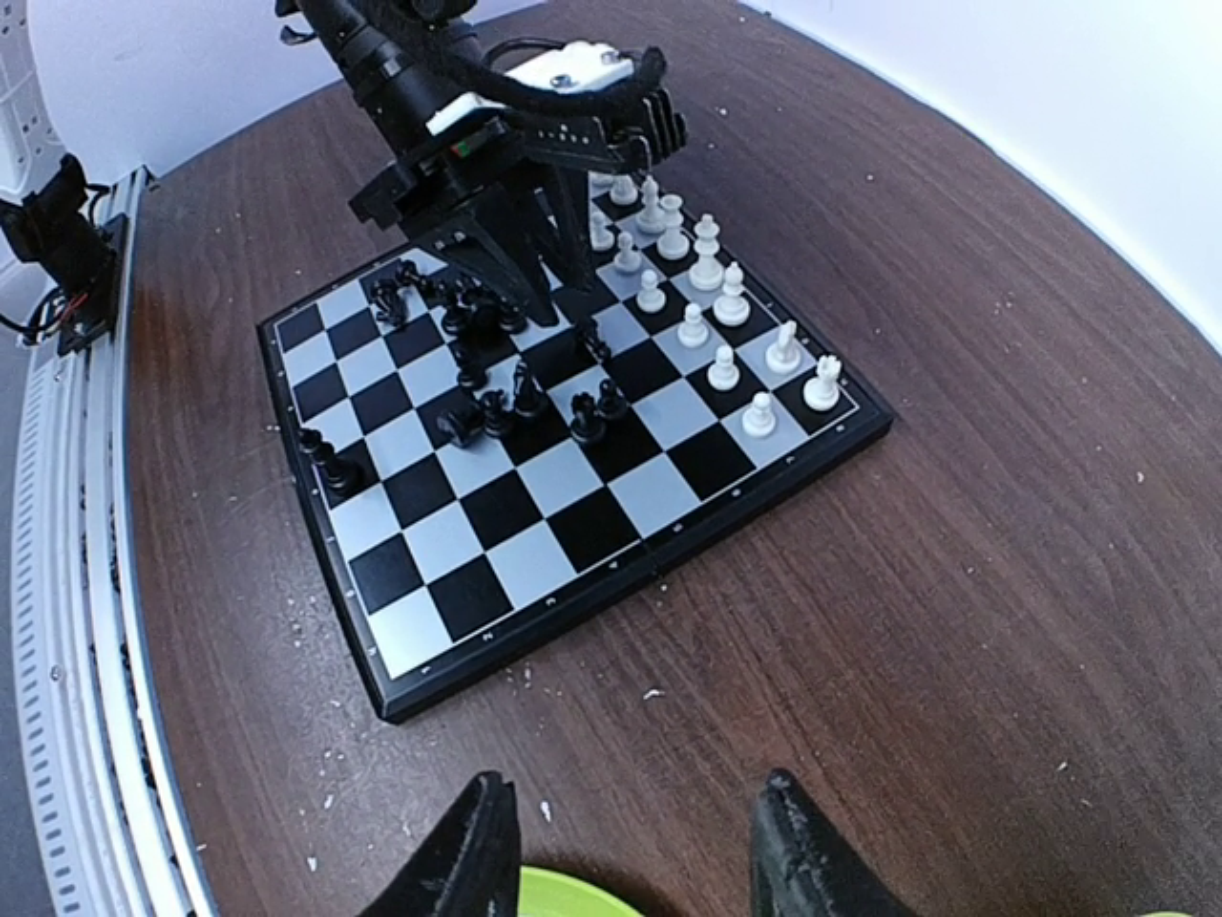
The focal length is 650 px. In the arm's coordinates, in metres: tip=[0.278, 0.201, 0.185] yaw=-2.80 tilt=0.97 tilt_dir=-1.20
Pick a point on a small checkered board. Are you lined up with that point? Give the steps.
Small checkered board: at (464, 554)
Where the gripper would land if lowered vertically: (656, 811)
Error right in the picture ≈ -0.083 m
Error up in the picture ≈ 0.112 m
Picture right, in the arm's axes = (cos(yaw), sin(yaw)) = (cos(-2.80), sin(-2.80)) = (-0.942, -0.335)
Picture up, in the arm's axes = (-sin(yaw), cos(yaw)) = (0.335, -0.942)
Move = error right · picture right + error up · picture up = -0.083 · (-0.942, -0.335) + 0.112 · (0.335, -0.942) = (0.116, -0.078) m
New position = tip + move = (0.278, 0.201) + (0.116, -0.078) = (0.394, 0.123) m
Length of the move = √(0.116² + (-0.078)²) = 0.140 m
Lined up (within 0.02 m)? 0.140 ≥ 0.02, so no
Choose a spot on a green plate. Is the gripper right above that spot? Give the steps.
Green plate: at (548, 893)
Where the gripper would land if lowered vertically: (656, 811)
Error right in the picture ≈ -0.042 m
Error up in the picture ≈ -0.035 m
Picture right, in the arm's axes = (cos(yaw), sin(yaw)) = (cos(-2.80), sin(-2.80)) = (-0.942, -0.335)
Picture up, in the arm's axes = (-sin(yaw), cos(yaw)) = (0.335, -0.942)
Move = error right · picture right + error up · picture up = -0.042 · (-0.942, -0.335) + (-0.035) · (0.335, -0.942) = (0.028, 0.047) m
New position = tip + move = (0.278, 0.201) + (0.028, 0.047) = (0.306, 0.248) m
Length of the move = √(0.028² + 0.047²) = 0.055 m
Lined up (within 0.02 m)? 0.055 ≥ 0.02, so no
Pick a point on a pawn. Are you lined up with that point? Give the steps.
Pawn: at (694, 333)
Where the gripper would land if lowered vertically: (656, 811)
Error right in the picture ≈ 0.029 m
Error up in the picture ≈ 0.228 m
Picture right, in the arm's axes = (cos(yaw), sin(yaw)) = (cos(-2.80), sin(-2.80)) = (-0.942, -0.335)
Picture up, in the arm's axes = (-sin(yaw), cos(yaw)) = (0.335, -0.942)
Move = error right · picture right + error up · picture up = 0.029 · (-0.942, -0.335) + 0.228 · (0.335, -0.942) = (0.049, -0.224) m
New position = tip + move = (0.278, 0.201) + (0.049, -0.224) = (0.327, -0.023) m
Length of the move = √(0.049² + (-0.224)²) = 0.229 m
Lined up (within 0.02 m)? 0.229 ≥ 0.02, so no
